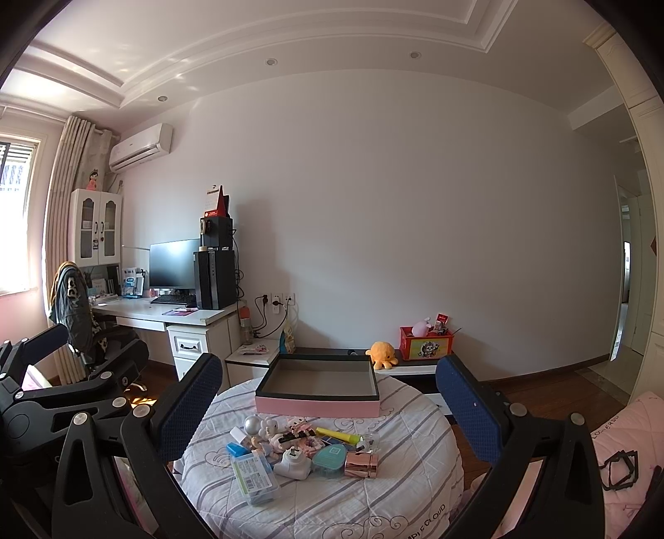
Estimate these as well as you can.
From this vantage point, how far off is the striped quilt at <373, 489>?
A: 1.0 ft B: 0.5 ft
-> A
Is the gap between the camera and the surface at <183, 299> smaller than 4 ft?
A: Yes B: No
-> B
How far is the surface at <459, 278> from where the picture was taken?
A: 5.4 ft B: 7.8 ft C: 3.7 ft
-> A
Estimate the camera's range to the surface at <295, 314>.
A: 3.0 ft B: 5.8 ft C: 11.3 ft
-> B
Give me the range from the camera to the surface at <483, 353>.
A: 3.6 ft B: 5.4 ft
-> B
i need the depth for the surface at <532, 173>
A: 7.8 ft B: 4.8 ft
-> B
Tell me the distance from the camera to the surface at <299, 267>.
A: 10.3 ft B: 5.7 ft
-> B
